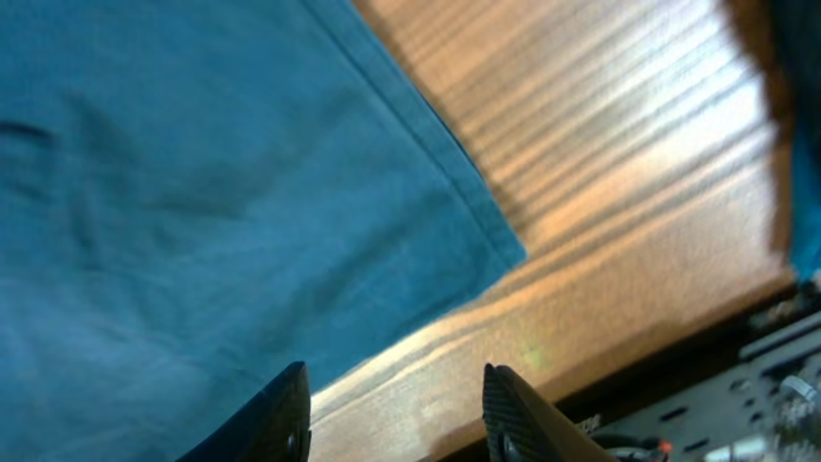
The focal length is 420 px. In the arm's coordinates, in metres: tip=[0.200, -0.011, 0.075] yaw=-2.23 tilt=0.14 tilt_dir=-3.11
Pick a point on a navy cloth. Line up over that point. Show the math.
Navy cloth: pixel (252, 223)
Spot straight below the gripper: (387, 202)
Offset right in the image ≈ -0.056 m
Offset up in the image ≈ -0.007 m
Image right, in the arm's axes = (cos(yaw), sin(yaw)) = (cos(-2.23), sin(-2.23)) = (-0.612, -0.790)
Image up, in the arm's axes = (-sin(yaw), cos(yaw)) = (0.790, -0.612)
Move = offset right × image right + offset up × image up = -0.056 × (-0.612, -0.790) + (-0.007) × (0.790, -0.612) = (0.029, 0.049) m
Target = tip + move = (0.200, -0.011) + (0.029, 0.049) = (0.229, 0.038) m
Length of the move = √(0.029² + 0.049²) = 0.057 m
Lined up before the move (within 0.02 m)? 0.057 ≥ 0.02, so no
